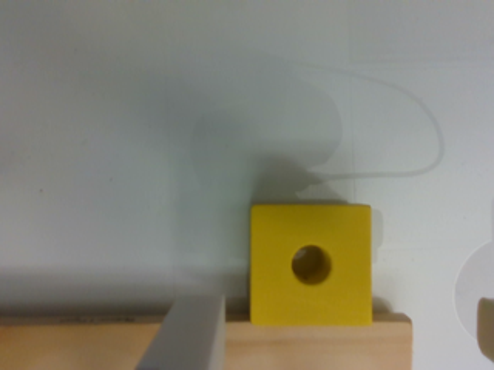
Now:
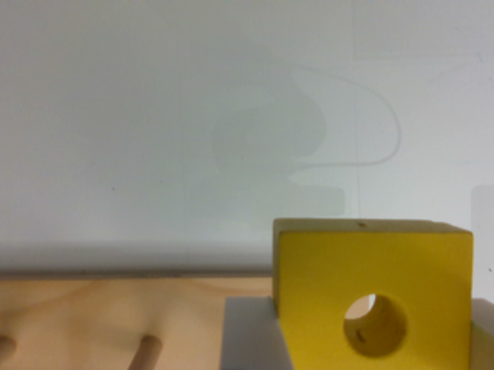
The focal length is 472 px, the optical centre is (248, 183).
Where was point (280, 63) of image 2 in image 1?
[281, 15]
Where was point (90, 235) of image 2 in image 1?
[7, 257]
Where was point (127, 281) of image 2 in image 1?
[55, 327]
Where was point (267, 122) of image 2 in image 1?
[263, 97]
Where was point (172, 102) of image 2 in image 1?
[127, 68]
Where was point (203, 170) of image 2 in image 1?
[171, 165]
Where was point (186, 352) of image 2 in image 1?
out of view
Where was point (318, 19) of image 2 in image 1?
out of view
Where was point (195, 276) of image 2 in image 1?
[157, 319]
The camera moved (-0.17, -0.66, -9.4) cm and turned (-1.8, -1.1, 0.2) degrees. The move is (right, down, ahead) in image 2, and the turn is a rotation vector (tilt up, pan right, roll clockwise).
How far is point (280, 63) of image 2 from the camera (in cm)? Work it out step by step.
Same point in image 1: (281, 15)
Lens distortion: small
Corrected for the turn = (281, 15) rotated by (1.8, 1.1, -0.2) degrees = (290, -2)
Disparity in y = -2 - 63 = -65 px
Pixels from centre = -2 - 183 = -185 px
Depth = (focal length * move down - pixels from centre * move ahead) / disparity = (472 * (-0.66) - (-185) * (-9.4)) / (-65) = (-311.52 - 1739) / (-65) = -2050.52 / (-65) = 31.5 cm
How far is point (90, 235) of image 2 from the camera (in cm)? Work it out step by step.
Same point in image 1: (7, 257)
Lens distortion: small
Corrected for the turn = (7, 257) rotated by (1.8, 1.1, -0.2) degrees = (20, 242)
Disparity in x = 20 - 90 = -70 px
Pixels from centre = 20 - 248 = -228 px
Depth = (focal length * move right - pixels from centre * move ahead) / disparity = (472 * (-0.17) - (-228) * (-9.4)) / (-70) = (-80.24 - 2143.2) / (-70) = -2223.44 / (-70) = 31.8 cm
